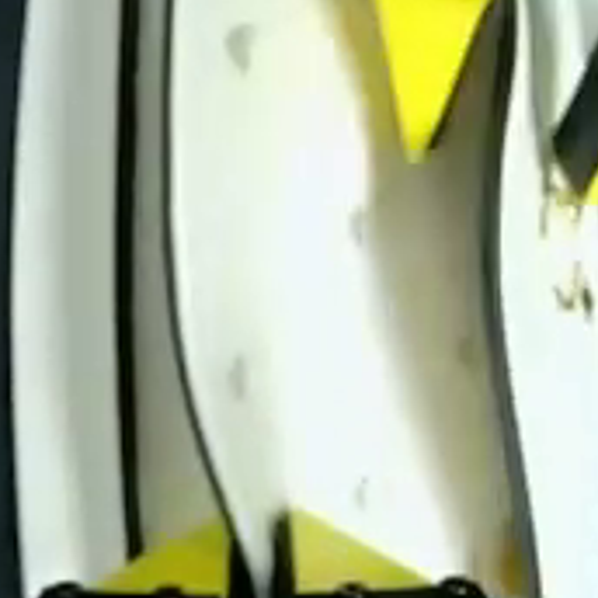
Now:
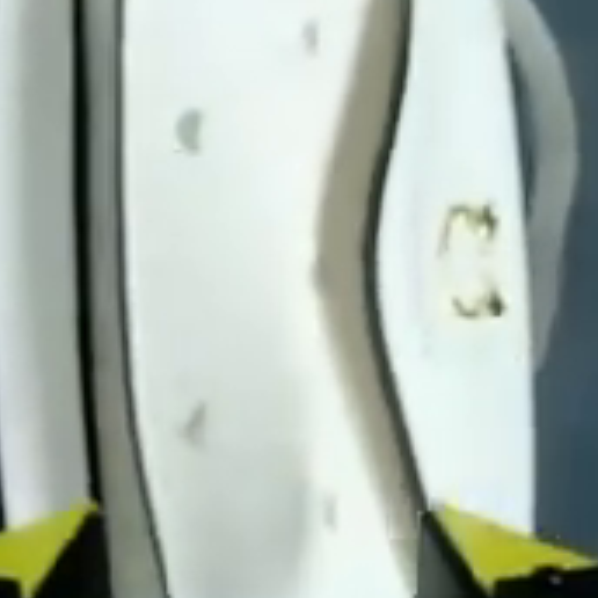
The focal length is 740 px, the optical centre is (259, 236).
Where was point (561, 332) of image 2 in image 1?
out of view
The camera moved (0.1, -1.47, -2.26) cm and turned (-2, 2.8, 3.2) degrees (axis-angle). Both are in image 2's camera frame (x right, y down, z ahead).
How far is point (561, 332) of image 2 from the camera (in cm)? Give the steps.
Same point in image 1: out of view, so can't triangulate
Depth ≈ 29.6 cm
